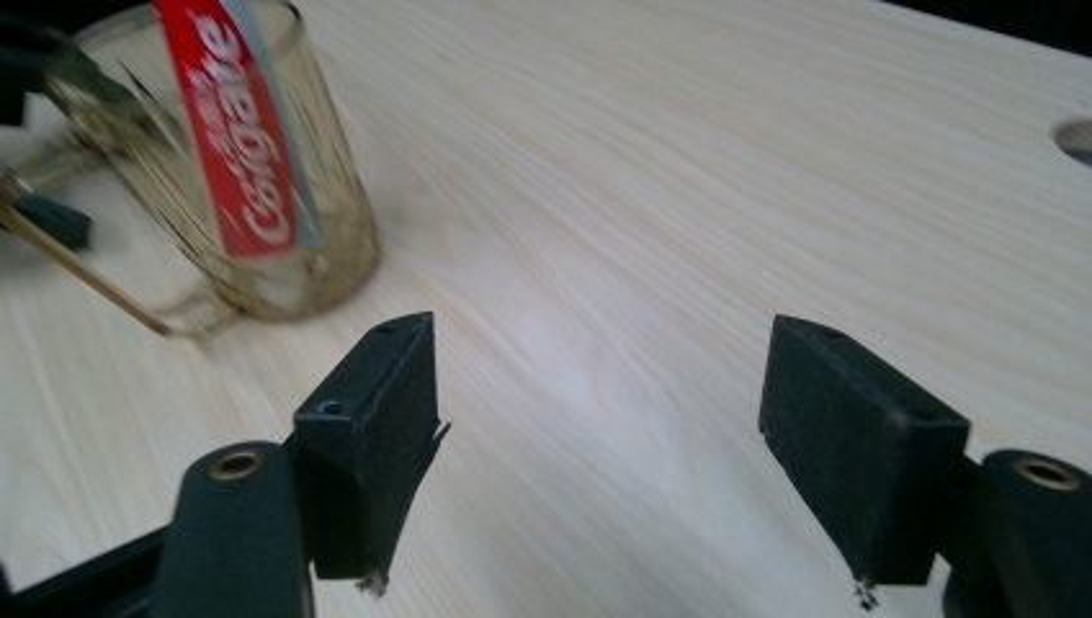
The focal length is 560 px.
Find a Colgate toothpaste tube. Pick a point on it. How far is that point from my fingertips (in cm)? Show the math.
Where the fingertips would meet: at (589, 341), depth ≈ 11.2 cm
Colgate toothpaste tube: at (243, 140), depth ≈ 17.9 cm
Forward = object depth − fingertip depth = 17.9 − 11.2 = 6.7 cm
Right of the fingertips ≈ -10.6 cm
Down from the fingertips ≈ -6.1 cm
Distance = √(forward² + right² + down²) = √(6.7² + (-10.6)² + (-6.1)²) = 13.9 cm
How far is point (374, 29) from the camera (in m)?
0.411
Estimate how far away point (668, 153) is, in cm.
29.0
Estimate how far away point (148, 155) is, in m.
0.175
